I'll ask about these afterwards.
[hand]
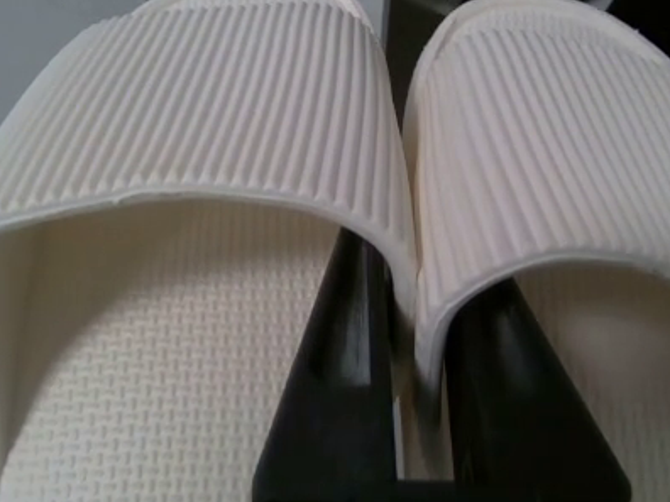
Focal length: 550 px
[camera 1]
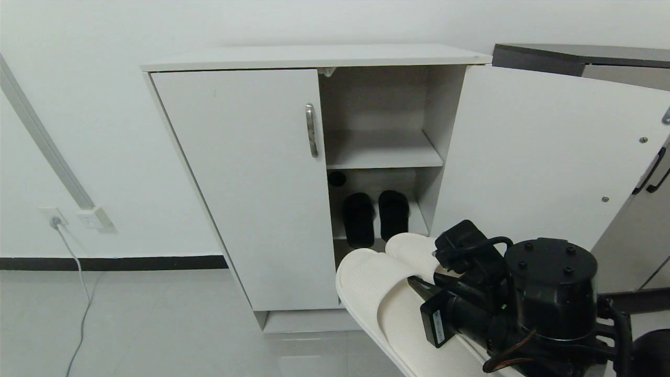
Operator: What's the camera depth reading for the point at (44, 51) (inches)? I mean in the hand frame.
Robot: 38.9 inches
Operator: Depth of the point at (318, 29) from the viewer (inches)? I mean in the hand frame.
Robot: 6.7 inches
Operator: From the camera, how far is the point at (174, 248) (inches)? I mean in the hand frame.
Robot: 7.7 inches
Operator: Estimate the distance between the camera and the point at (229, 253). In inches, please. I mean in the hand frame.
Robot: 7.2 inches
